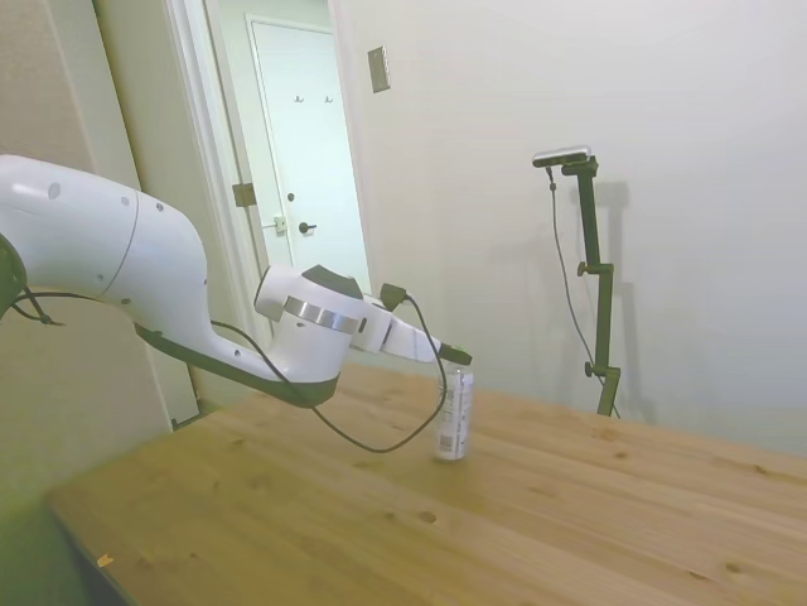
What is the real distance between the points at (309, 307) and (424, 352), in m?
0.182
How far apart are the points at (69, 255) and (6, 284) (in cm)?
5.7
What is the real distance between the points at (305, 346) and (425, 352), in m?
0.177
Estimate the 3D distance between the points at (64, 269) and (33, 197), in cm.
6.2
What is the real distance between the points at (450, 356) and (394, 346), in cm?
14.2
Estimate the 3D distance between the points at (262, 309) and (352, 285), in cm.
14.4
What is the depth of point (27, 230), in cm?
39.6
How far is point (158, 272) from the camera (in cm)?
46.4
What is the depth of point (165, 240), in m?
0.464
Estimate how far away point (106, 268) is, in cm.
43.7
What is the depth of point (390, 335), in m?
0.697
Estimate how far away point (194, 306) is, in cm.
50.3
